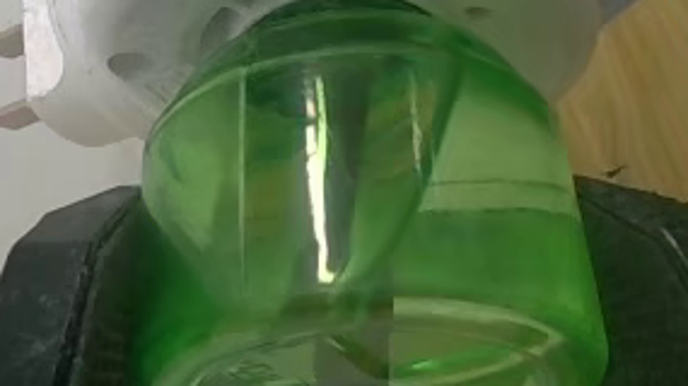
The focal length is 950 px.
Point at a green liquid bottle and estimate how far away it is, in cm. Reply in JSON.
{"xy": [372, 230], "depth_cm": 7.3}
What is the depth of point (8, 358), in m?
0.068
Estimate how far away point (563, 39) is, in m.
0.102
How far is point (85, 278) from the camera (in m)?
0.077
